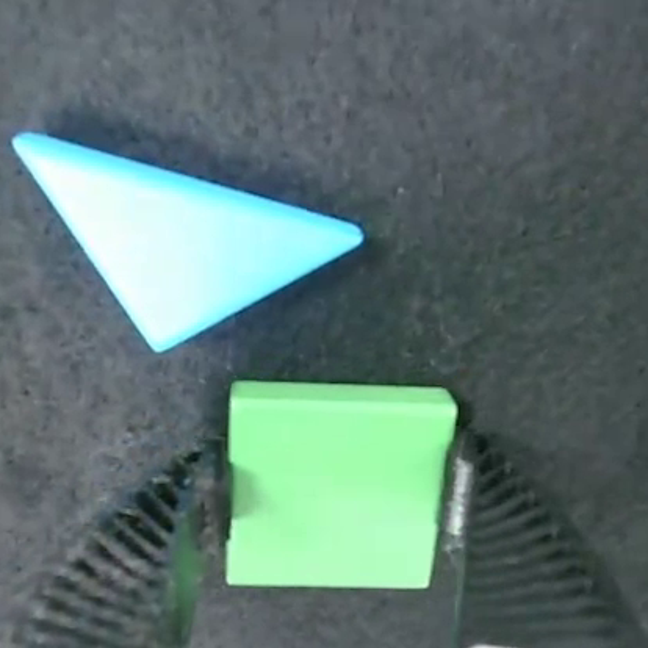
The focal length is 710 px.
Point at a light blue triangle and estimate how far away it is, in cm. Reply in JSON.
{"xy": [183, 241], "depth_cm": 9.7}
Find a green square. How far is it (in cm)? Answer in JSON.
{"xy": [338, 507], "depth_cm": 11.4}
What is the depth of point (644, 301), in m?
0.110
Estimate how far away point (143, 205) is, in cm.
9.5
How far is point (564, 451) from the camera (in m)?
0.121
